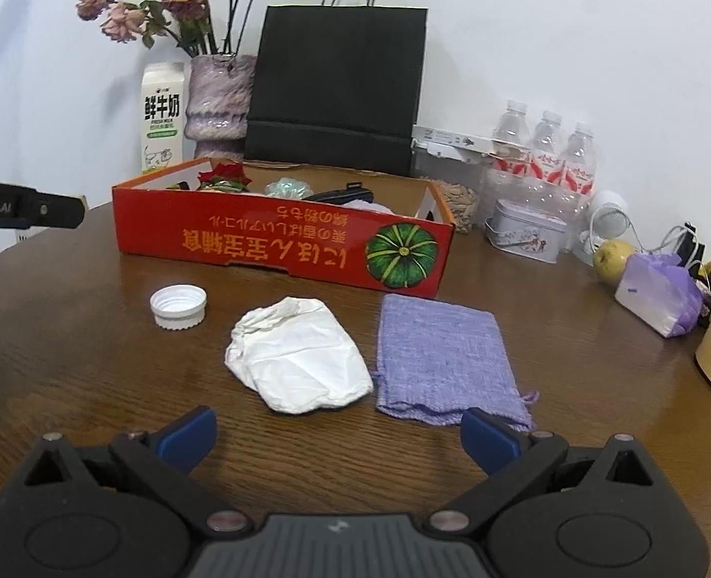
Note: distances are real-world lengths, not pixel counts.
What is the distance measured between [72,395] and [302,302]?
168mm

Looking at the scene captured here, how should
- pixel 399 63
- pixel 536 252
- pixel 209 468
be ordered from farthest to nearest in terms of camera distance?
pixel 536 252 → pixel 399 63 → pixel 209 468

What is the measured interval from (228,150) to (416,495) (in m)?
0.568

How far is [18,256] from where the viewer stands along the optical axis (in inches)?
12.32

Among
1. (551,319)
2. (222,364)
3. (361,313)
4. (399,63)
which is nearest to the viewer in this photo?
(222,364)

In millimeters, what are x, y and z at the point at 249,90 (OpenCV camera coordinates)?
(-163, -317, 525)

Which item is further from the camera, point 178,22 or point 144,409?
point 178,22

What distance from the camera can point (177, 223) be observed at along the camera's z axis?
31.6cm

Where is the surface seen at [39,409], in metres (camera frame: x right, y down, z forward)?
(-0.175, 0.063, 0.147)

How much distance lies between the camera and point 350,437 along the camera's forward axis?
177 millimetres

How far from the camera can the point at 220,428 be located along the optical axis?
168 millimetres

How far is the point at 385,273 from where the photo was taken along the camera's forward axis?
1.046ft

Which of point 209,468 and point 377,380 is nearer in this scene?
point 209,468

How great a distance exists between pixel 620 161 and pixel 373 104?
0.441 metres

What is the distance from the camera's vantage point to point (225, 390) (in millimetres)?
193

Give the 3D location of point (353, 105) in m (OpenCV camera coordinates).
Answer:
(0.000, -0.259, 0.490)

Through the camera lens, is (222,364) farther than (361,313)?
No

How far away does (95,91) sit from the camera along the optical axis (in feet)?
2.139

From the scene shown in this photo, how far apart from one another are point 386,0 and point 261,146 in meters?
0.337

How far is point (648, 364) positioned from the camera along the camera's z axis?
0.923ft

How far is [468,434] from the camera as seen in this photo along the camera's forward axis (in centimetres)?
12.2

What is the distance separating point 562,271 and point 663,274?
0.505 ft
